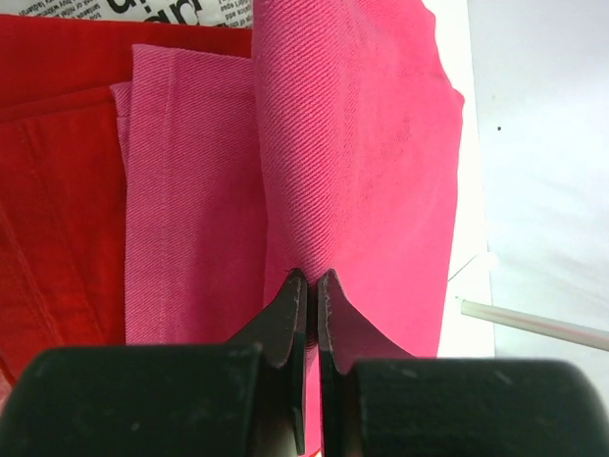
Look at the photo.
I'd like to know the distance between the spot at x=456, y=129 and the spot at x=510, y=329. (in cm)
about 62.9 cm
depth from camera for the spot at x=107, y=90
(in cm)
about 18.7 cm
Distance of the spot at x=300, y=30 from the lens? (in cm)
about 13.0 cm
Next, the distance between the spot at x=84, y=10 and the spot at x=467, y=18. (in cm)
about 59.7 cm
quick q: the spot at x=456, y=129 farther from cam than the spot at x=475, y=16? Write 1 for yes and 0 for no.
0
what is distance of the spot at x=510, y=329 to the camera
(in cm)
about 78.8 cm
